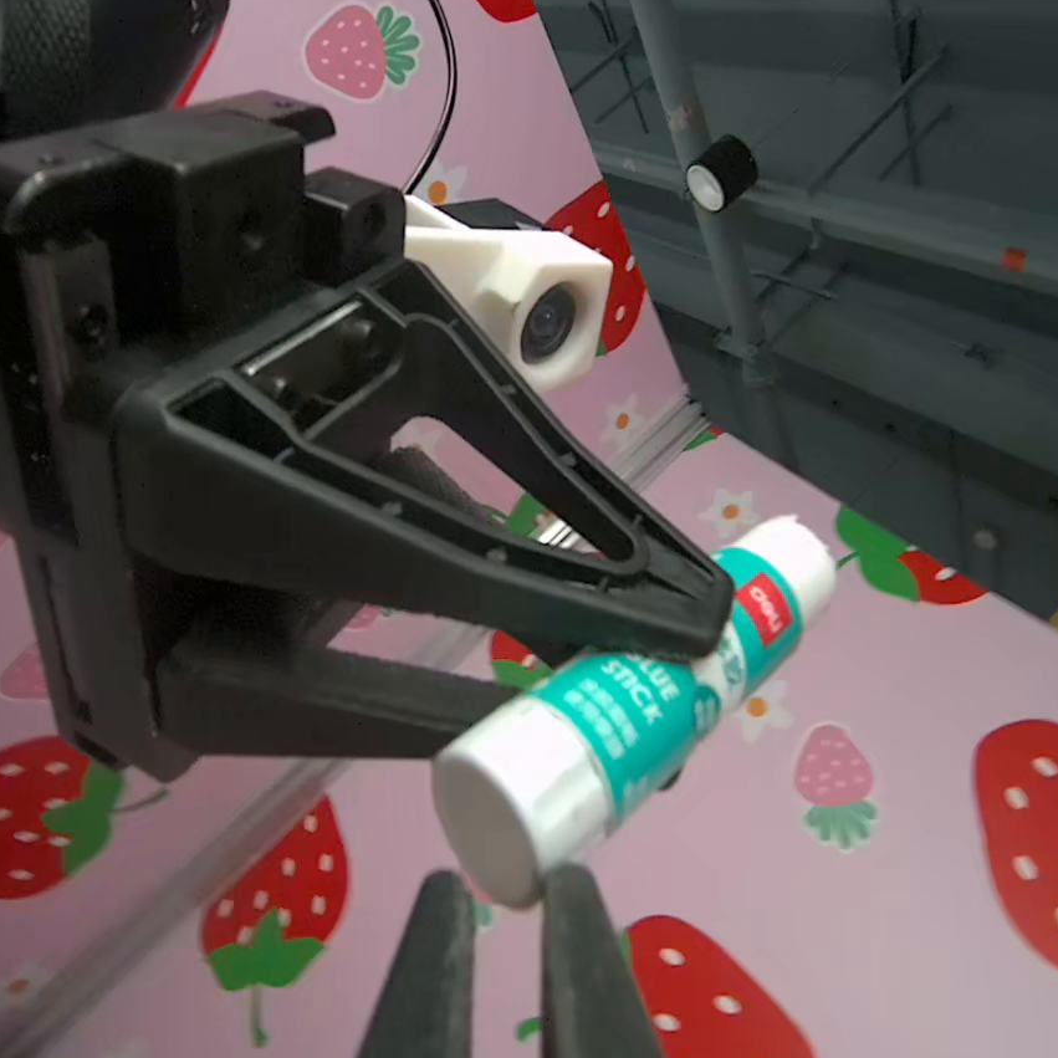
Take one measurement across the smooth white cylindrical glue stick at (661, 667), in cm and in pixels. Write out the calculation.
Physical size ≈ 6.8 cm
Endpoints: (457, 856), (810, 530)
Apparent size = √((810 - 457)² + (856 - 530)²) = 481 px
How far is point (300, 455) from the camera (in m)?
0.110
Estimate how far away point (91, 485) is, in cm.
10.8
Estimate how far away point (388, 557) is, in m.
0.108
